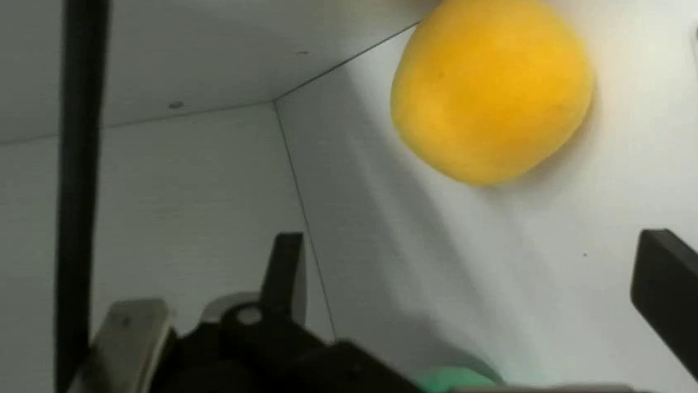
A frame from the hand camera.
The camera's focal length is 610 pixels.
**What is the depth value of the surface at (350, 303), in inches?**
14.6

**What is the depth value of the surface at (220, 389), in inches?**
4.4

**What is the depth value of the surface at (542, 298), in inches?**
9.9

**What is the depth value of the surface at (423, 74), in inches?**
8.1

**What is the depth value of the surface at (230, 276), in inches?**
14.1

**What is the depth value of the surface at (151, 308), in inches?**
4.5

